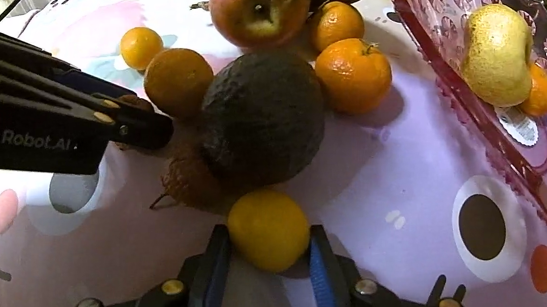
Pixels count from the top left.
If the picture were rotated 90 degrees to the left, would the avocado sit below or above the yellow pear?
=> below
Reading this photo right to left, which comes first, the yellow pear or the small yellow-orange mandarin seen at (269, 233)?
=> the yellow pear
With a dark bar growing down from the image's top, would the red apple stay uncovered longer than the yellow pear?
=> no
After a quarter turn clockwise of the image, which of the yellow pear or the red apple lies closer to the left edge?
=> the yellow pear
